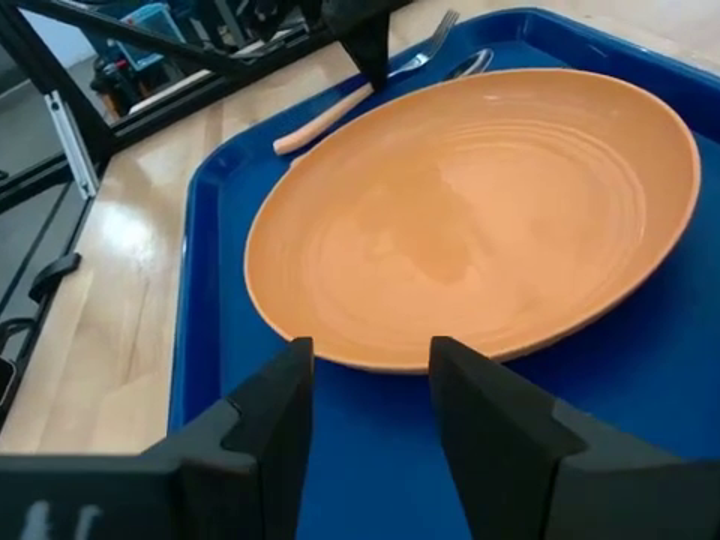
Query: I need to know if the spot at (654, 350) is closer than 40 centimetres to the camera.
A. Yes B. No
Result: A
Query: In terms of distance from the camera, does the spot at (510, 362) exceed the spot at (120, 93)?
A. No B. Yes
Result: A
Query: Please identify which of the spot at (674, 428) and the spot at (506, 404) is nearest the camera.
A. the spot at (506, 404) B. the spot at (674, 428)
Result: A
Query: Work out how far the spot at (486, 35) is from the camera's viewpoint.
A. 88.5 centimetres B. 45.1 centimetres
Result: B
